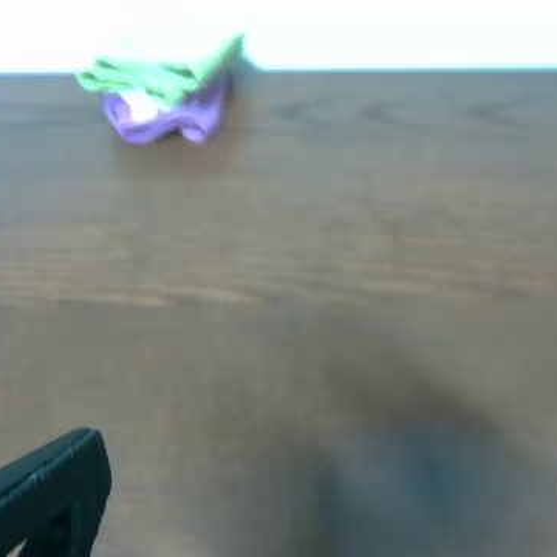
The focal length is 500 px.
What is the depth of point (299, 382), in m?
0.300
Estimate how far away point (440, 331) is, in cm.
32.5
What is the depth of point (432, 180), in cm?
43.6
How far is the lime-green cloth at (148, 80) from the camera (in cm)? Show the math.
Physical span ≈ 13.1 cm
Edge pixels: (89, 90), (228, 67)
Span in the image = √((228 - 89)² + (90 - 67)²) = 141 px
Distance from the camera = focal length · physical span / span in the image = 500 · 13.1 / 141 = 46.5 cm
